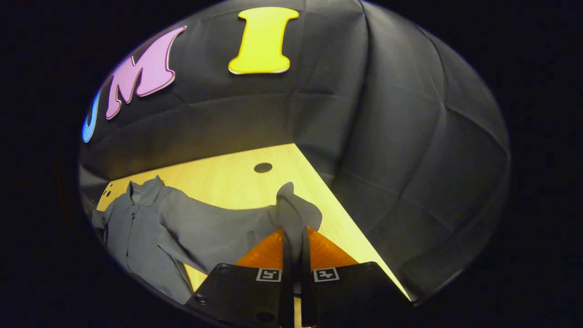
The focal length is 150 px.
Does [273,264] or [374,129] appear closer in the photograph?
[273,264]

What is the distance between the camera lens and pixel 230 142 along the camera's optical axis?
47.3 centimetres

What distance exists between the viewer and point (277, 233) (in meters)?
0.127

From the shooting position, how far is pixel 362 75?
387 millimetres

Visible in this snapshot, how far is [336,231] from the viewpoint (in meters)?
0.227

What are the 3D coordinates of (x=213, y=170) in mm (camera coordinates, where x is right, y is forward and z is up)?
(-247, 415, -8)

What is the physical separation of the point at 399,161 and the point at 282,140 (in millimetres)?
419

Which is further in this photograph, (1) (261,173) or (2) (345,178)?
(2) (345,178)

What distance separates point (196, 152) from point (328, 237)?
0.509 m

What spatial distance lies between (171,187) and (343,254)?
44.1cm

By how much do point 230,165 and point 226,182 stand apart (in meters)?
0.092

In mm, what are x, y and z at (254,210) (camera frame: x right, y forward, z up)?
(-74, 273, -95)

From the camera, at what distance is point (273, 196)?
0.319 m

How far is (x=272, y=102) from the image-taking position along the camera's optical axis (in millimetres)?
412

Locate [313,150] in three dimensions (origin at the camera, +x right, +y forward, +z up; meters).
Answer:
(0.081, 0.569, 0.078)

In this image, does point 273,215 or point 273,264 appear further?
point 273,215

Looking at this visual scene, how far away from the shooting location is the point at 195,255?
15.8 cm

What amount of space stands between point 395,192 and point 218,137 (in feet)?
2.071

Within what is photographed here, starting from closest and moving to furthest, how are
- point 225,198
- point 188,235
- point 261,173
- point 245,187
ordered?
point 188,235 → point 225,198 → point 245,187 → point 261,173

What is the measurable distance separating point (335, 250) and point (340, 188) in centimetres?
51.8

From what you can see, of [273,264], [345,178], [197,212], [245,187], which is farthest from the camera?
[345,178]

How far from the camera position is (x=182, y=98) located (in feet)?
0.948

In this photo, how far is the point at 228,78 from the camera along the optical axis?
0.306 meters
